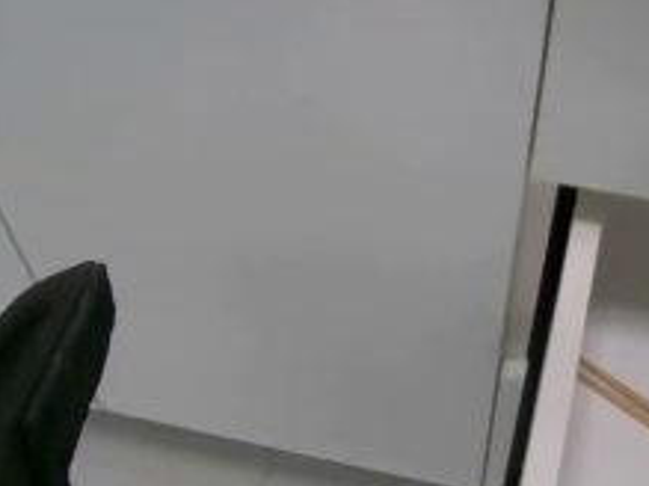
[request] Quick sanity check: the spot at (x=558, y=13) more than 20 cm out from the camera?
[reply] Yep
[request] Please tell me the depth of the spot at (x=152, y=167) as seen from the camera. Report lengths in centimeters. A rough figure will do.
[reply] 68 cm
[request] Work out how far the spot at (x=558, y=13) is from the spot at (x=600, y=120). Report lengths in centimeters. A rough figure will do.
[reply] 7 cm
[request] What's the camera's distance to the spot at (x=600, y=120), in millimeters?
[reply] 521 mm
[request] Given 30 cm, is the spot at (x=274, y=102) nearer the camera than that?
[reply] Nope
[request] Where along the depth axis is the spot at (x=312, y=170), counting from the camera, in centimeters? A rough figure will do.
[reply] 63 cm
